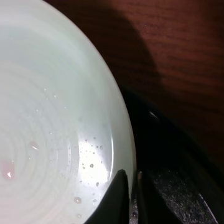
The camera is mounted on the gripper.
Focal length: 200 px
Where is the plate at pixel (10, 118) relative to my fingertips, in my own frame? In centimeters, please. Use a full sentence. In the tool frame, the plate at pixel (10, 118) is offset from the fingertips by 7.6 cm left, 1.2 cm up and 4.5 cm forward.
